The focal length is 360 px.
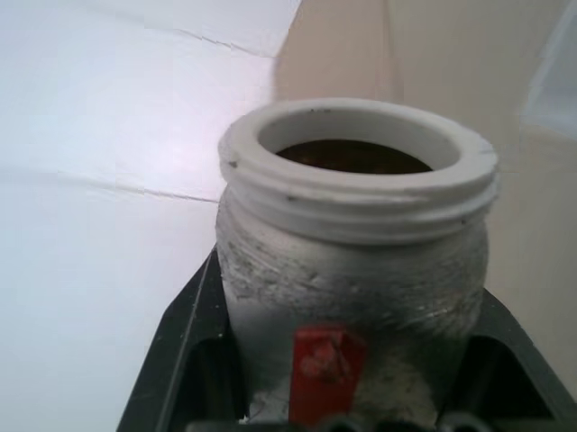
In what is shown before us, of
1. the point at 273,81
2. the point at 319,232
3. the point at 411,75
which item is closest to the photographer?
the point at 319,232

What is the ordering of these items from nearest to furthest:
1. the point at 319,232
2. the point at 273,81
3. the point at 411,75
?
the point at 319,232 < the point at 411,75 < the point at 273,81

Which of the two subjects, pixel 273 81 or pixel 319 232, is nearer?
pixel 319 232

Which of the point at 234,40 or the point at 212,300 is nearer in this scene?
the point at 212,300

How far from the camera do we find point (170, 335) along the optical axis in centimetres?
6.2

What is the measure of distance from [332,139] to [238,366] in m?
0.05

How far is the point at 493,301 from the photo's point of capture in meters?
0.07

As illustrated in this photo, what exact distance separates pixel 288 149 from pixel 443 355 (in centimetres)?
4.6

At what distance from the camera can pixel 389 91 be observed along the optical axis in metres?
0.35

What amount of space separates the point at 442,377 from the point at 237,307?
1.51 inches

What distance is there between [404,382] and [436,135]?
43 mm

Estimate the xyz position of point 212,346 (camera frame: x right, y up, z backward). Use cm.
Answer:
(-1.3, -2.2, -6.1)

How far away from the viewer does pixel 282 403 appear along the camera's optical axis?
0.209 ft

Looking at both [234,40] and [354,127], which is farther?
[234,40]

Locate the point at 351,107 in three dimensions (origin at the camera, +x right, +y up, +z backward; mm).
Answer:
(11, 20, -65)

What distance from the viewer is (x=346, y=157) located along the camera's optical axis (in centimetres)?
7.1

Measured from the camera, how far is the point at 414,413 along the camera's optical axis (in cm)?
6.3

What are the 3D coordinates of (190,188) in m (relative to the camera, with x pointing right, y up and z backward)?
(-0.194, 0.057, -0.699)

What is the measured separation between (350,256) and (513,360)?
1.39 inches

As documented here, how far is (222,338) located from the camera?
0.06 metres

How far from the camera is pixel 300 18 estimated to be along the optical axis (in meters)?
0.72

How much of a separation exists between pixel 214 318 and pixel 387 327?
3.0 centimetres

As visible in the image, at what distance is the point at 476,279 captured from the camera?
0.197ft
